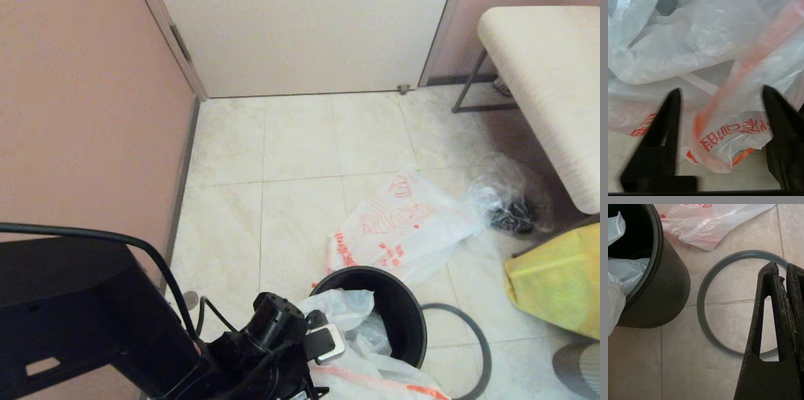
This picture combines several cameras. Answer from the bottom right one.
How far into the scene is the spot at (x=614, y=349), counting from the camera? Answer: 0.714 meters.
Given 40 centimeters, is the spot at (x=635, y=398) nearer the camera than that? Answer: No.
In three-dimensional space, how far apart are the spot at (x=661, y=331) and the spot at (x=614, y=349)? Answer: 0.116 meters.
